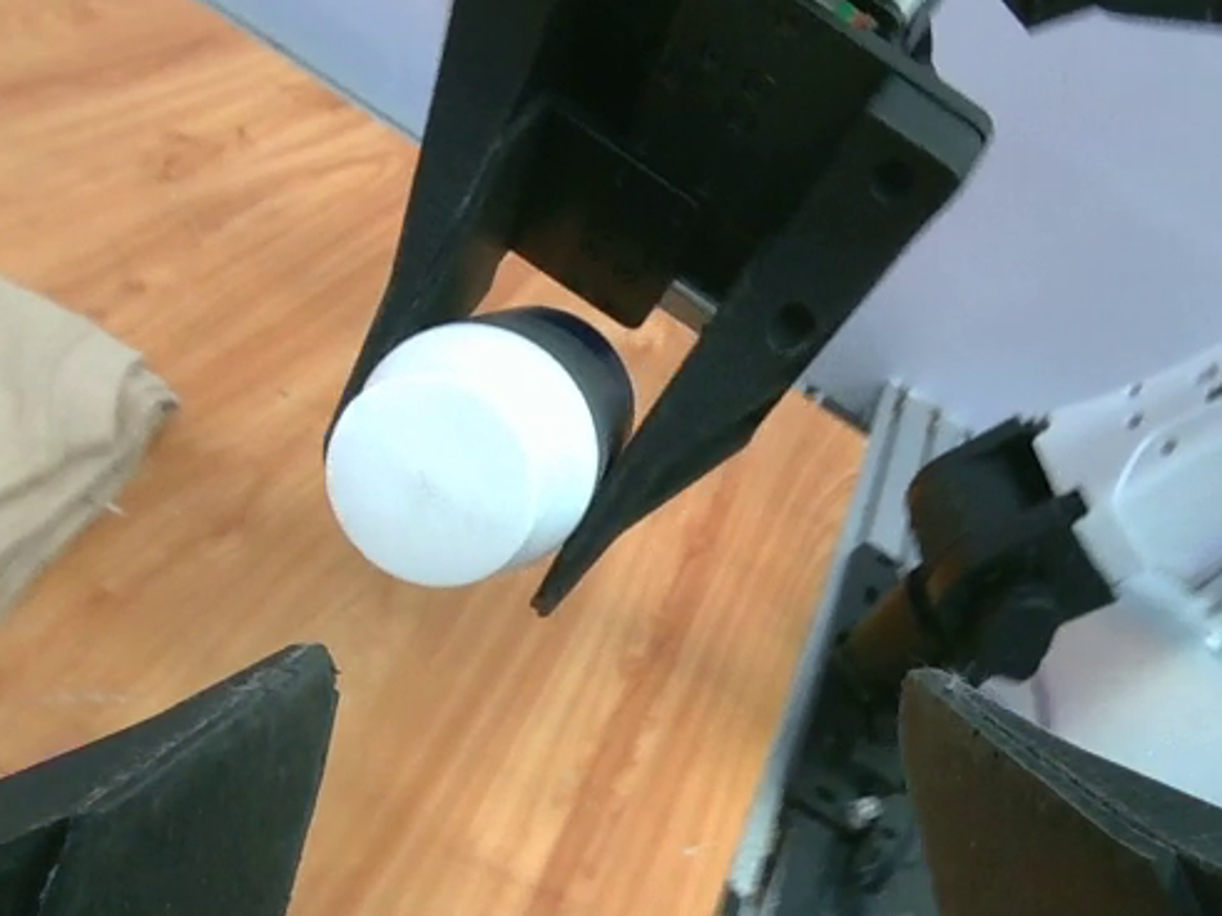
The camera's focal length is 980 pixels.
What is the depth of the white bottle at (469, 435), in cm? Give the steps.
Actual size: about 4.5 cm
Edge pixels: (379, 368), (578, 517)
Apparent size = sqrt((578 - 379)^2 + (517 - 368)^2) = 249 px
Distance from the camera = focal length * actual size / apparent size = 980 * 4.5 / 249 = 17.7 cm
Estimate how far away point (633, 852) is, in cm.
38.1
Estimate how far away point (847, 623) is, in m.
0.52
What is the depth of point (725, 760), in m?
0.43
